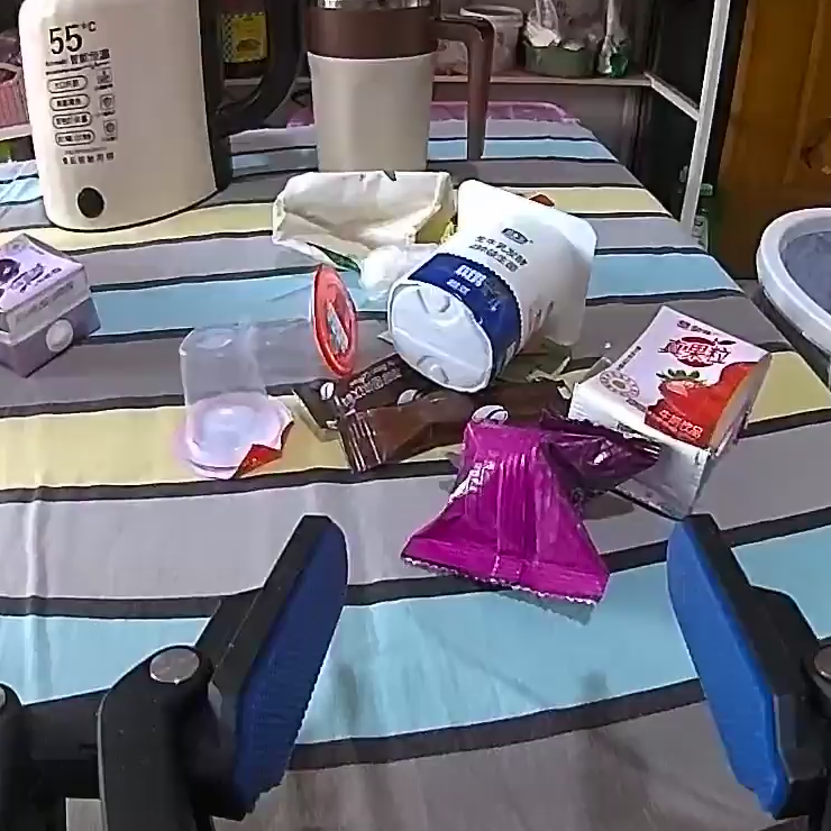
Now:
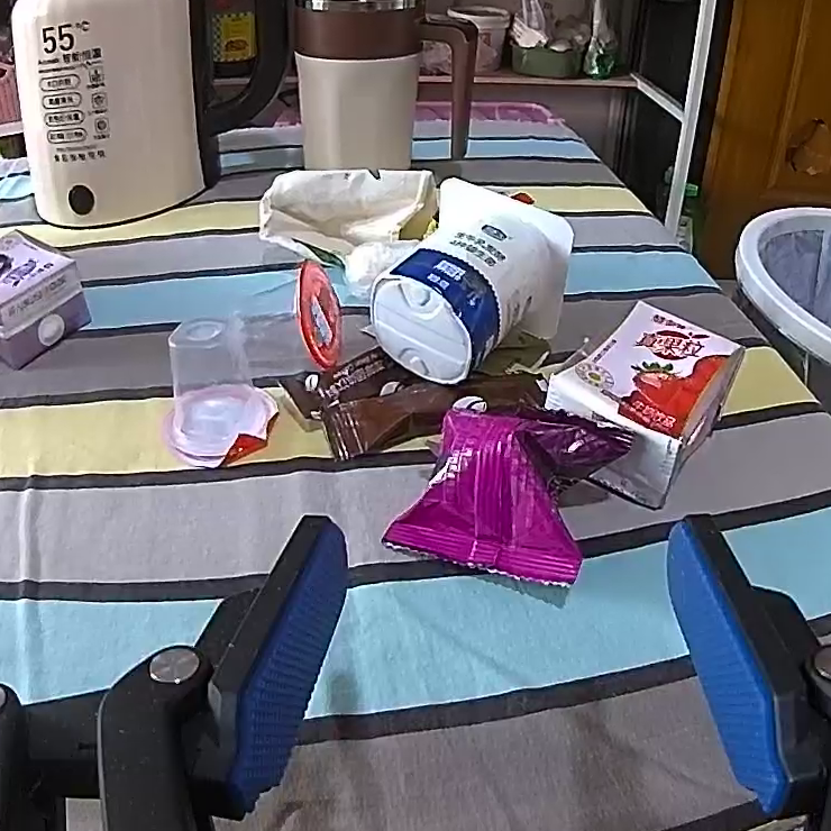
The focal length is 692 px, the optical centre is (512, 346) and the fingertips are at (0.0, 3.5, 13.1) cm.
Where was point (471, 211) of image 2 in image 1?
[490, 214]
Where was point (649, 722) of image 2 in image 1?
[676, 744]
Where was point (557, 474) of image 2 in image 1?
[581, 486]
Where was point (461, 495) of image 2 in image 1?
[484, 509]
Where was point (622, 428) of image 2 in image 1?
[649, 438]
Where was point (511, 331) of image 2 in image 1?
[533, 337]
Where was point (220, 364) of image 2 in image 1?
[232, 372]
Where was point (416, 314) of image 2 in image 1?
[435, 321]
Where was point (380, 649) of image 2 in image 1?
[399, 670]
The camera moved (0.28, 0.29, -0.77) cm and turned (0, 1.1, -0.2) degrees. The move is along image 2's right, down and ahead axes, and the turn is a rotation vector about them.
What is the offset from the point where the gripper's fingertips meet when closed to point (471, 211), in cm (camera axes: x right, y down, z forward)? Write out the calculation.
Match in image 1: (490, 214)
Lens distortion: small
Without the rotation = (490, 214) rotated by (0, -1.1, 0.2) degrees = (477, 214)
Disparity in x = 477 - 471 = 6 px, too small to triangulate
Depth by eye ~ 27.7 cm
Right of the camera = (x - centre x) * depth / focal length = (471 - 512) * 27.7 / 692 = -1.6 cm
Down from the camera = (y - centre y) * depth / focal length = (211 - 346) * 27.7 / 692 = -5.4 cm
From the fingertips = (right, down, depth) - fingertips = (-1.6, -5.4, 27.7) - (0.0, 3.5, 13.1) = (-1.6, -8.9, 14.6) cm
Between the fingers? no
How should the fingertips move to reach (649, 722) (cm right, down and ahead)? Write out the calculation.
Match in image 1: (676, 744)
Lens distortion: too large to triangulate
Depth by eye ~ 16.7 cm
Right of the camera ~ 3.8 cm
Down from the camera ~ 10.3 cm
From the fingertips = (right, down, depth) - fingertips = (3.8, 10.3, 16.7) - (0.0, 3.5, 13.1) = (3.8, 6.8, 3.6) cm
Between the fingers? no
